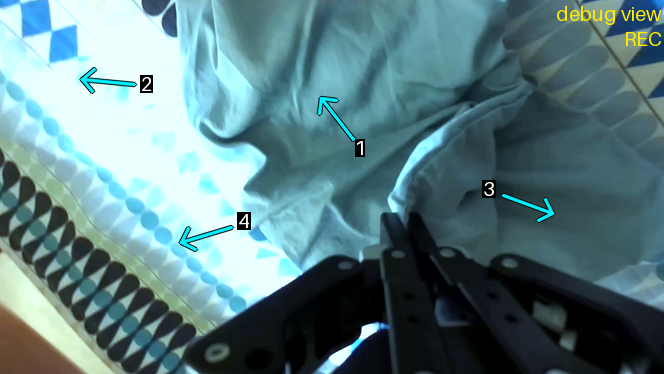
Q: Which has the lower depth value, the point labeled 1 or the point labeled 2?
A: the point labeled 1
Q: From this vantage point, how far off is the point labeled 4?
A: 0.354 m
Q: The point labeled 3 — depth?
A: 0.260 m
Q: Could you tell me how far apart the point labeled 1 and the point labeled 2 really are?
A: 0.199 m
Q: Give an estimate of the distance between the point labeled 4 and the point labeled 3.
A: 0.308 m
